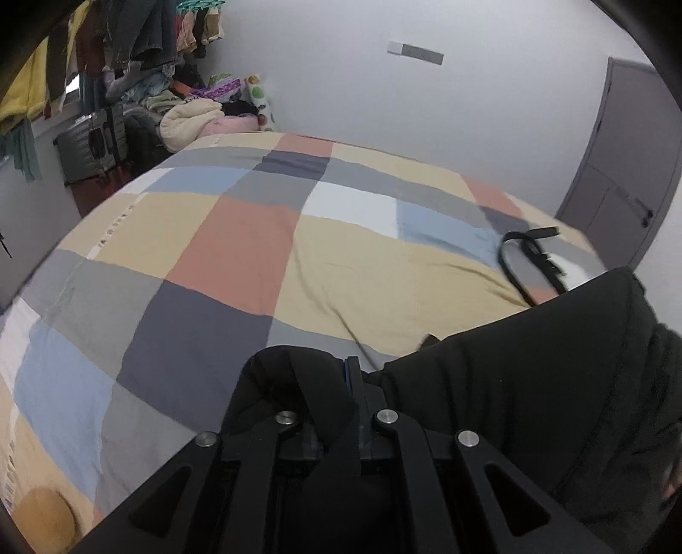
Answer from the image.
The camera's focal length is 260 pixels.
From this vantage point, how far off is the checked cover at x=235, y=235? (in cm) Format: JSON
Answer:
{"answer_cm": 40}
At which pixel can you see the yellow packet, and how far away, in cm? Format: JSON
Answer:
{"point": null, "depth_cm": null}
